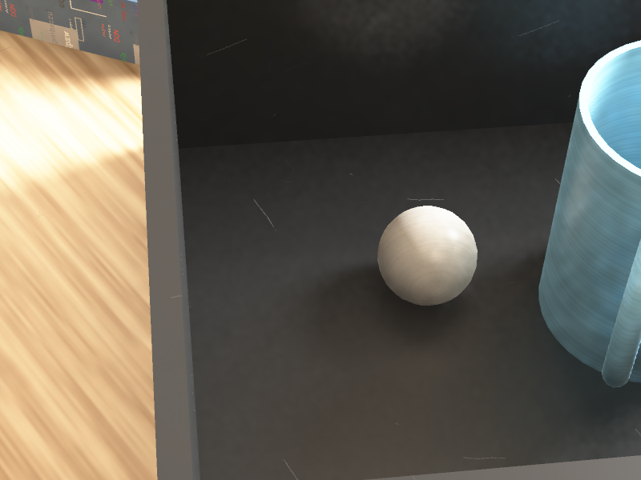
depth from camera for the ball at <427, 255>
Roughly 21.1 inches.

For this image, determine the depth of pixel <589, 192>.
Roughly 19.3 inches.

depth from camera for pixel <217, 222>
Roughly 23.3 inches.

